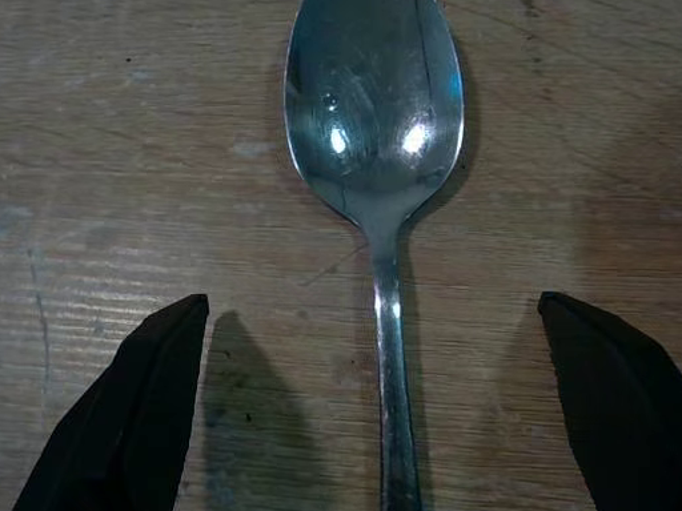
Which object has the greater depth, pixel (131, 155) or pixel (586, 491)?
pixel (131, 155)
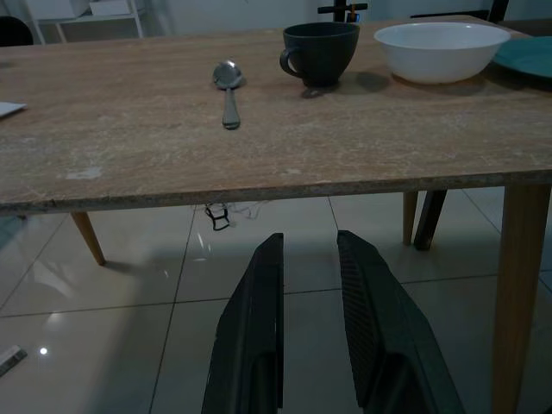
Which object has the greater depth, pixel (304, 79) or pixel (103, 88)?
pixel (103, 88)
